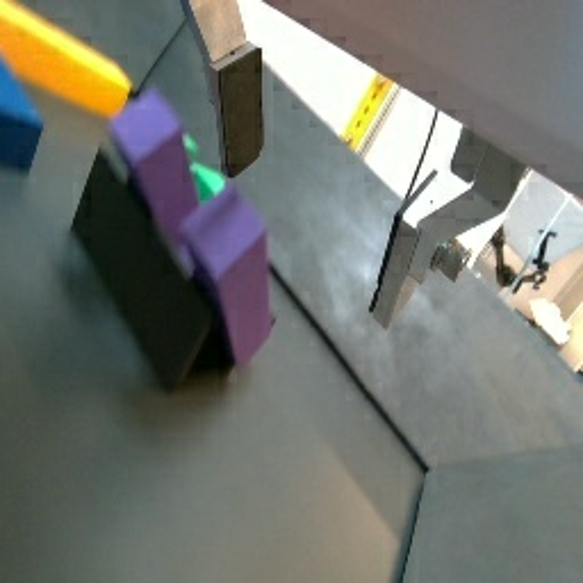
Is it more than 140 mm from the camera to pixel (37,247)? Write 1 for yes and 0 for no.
1
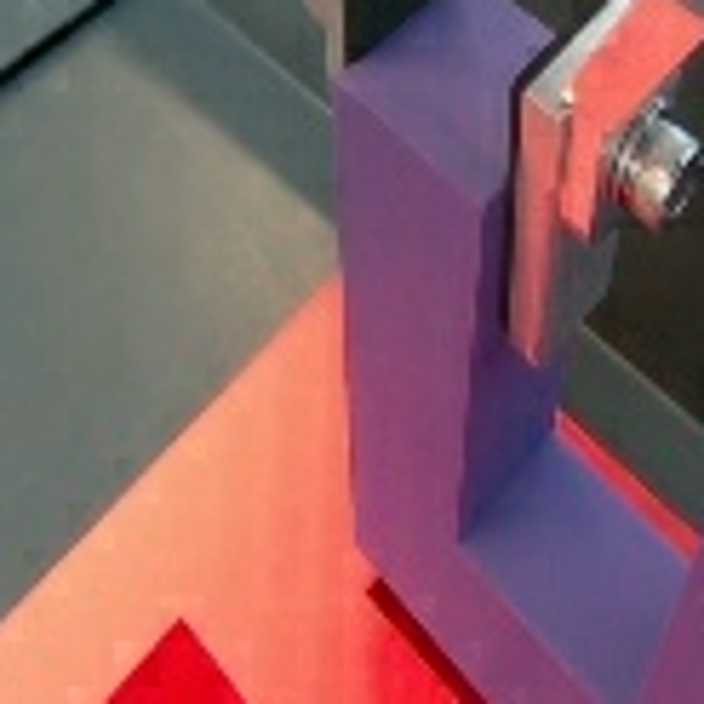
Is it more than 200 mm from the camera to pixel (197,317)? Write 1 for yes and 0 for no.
1
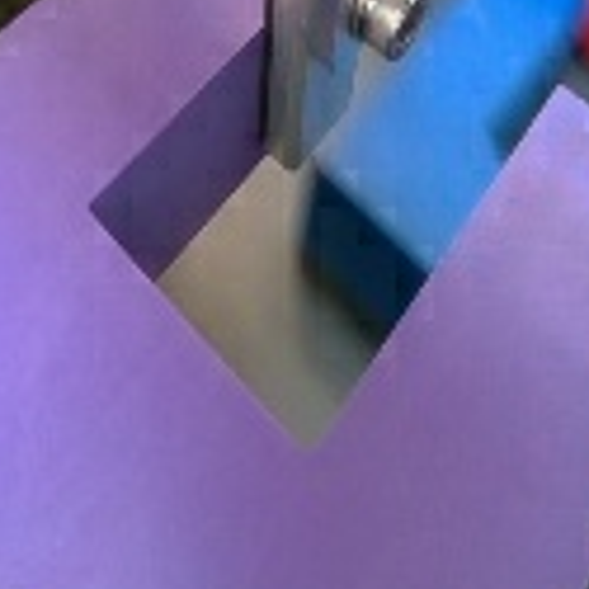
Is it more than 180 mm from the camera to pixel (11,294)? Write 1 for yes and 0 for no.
0
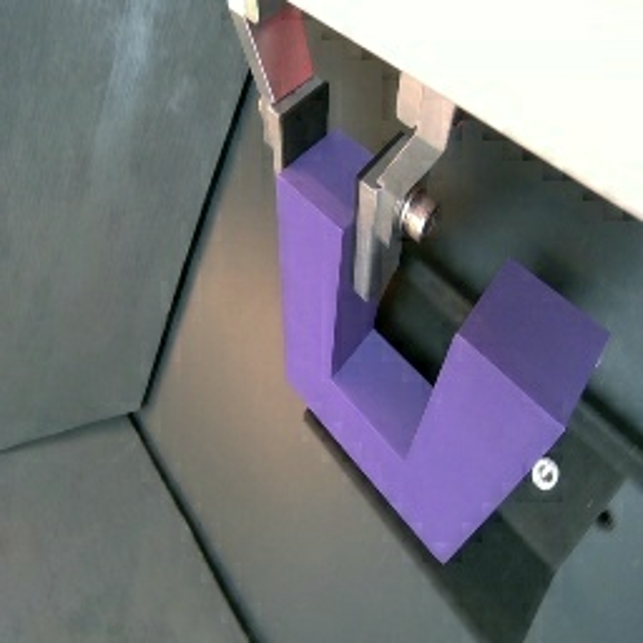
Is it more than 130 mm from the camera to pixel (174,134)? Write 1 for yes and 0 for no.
1
